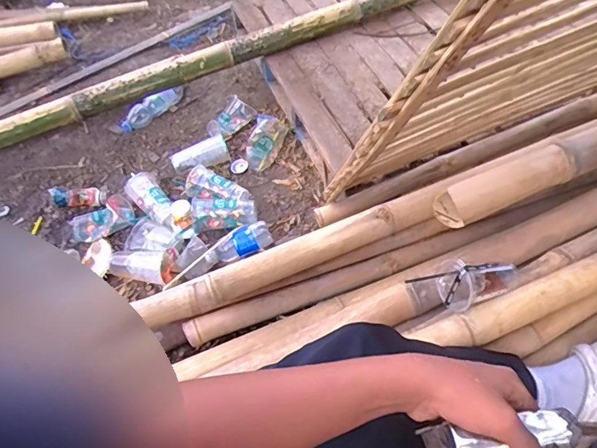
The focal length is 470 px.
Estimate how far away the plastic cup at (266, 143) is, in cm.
134.5
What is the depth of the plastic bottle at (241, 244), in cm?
111.2
